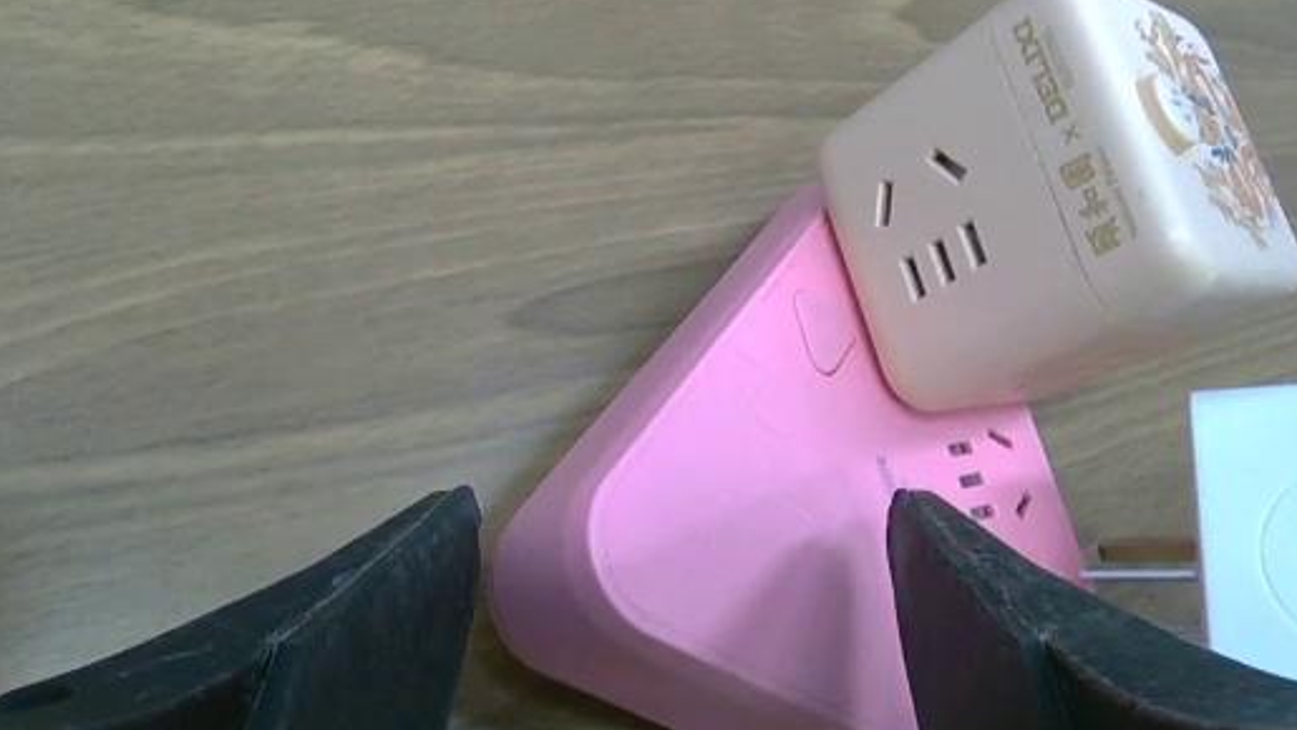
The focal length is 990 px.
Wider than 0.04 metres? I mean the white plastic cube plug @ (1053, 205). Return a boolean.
true
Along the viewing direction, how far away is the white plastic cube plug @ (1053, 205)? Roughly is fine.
The white plastic cube plug @ (1053, 205) sits about 15 centimetres away.
